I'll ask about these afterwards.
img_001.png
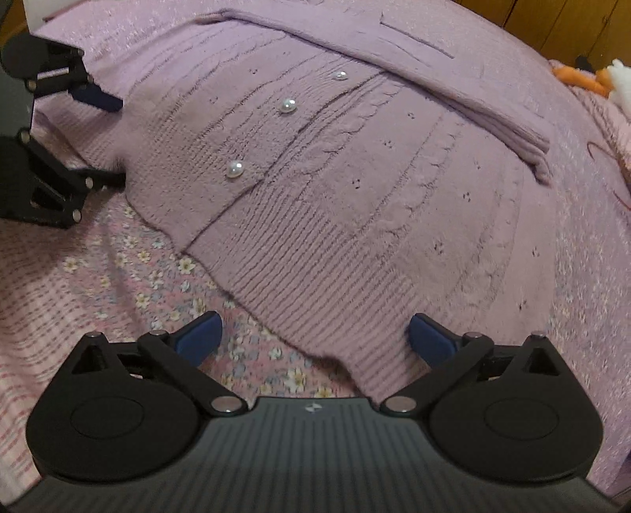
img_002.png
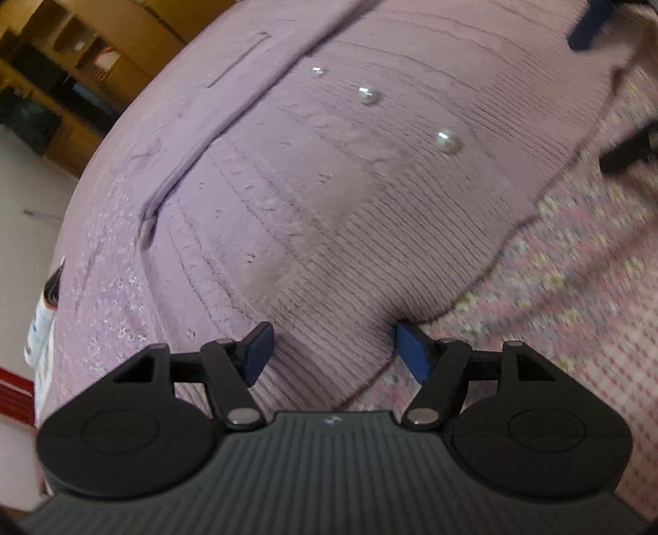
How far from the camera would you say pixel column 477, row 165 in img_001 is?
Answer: Its depth is about 21.7 cm.
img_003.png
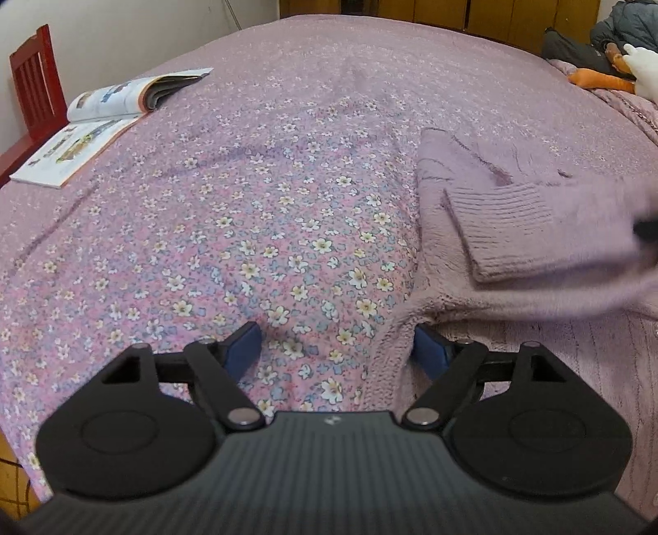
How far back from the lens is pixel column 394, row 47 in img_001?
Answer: Around 30.5 cm.
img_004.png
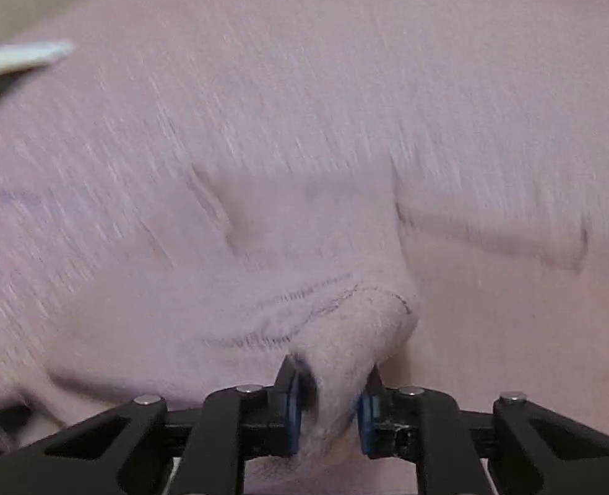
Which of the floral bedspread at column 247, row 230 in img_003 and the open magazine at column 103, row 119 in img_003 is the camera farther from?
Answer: The more distant is the open magazine.
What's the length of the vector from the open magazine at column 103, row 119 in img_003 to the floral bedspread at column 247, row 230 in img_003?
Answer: About 40.3 cm.
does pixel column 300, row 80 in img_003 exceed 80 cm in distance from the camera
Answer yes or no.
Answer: no
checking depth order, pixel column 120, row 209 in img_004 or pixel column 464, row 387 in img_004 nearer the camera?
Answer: Pixel column 464, row 387 in img_004, it seems.
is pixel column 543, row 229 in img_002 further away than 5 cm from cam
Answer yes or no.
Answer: yes
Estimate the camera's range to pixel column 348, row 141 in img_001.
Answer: Roughly 19.6 cm from the viewpoint.
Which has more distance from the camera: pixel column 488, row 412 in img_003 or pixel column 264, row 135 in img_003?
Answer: The farther one is pixel column 264, row 135 in img_003.
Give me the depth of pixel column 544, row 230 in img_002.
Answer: Roughly 10.6 cm.
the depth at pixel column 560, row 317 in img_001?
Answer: Close to 16.3 cm.
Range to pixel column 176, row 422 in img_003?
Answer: It's about 5.2 cm away.
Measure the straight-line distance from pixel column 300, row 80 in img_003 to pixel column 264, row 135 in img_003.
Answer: approx 16.9 cm
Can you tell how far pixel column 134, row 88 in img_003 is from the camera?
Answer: 32.9 cm or so.
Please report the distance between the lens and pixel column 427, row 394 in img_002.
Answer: 6.7 cm, roughly.
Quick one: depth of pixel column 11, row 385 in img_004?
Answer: That's 22.9 cm.
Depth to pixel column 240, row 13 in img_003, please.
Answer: It's about 195.6 cm away.
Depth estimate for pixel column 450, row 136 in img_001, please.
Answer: The camera is 22.9 cm from pixel column 450, row 136 in img_001.
